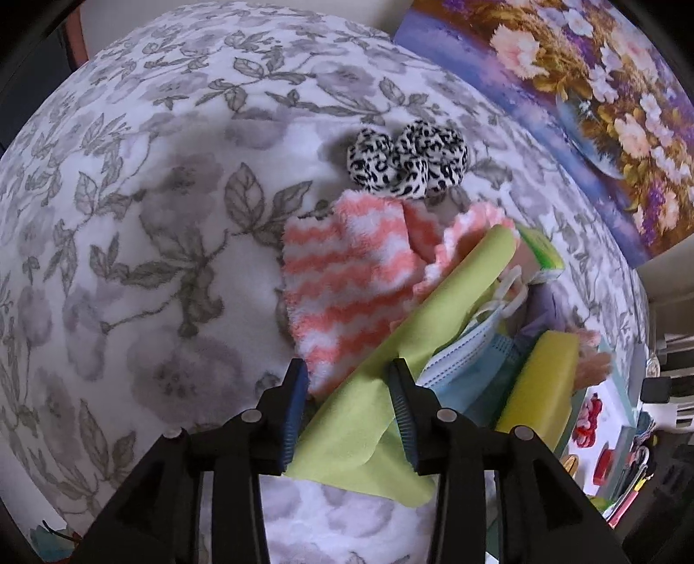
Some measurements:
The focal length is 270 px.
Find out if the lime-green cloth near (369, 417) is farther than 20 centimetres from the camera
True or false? false
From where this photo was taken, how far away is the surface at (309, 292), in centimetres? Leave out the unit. 13.3
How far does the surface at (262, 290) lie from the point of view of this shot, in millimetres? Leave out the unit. 142
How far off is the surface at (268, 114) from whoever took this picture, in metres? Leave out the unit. 0.166
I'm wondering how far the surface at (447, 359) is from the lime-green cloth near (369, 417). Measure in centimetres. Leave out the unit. 4.8
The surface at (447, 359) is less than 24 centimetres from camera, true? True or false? true
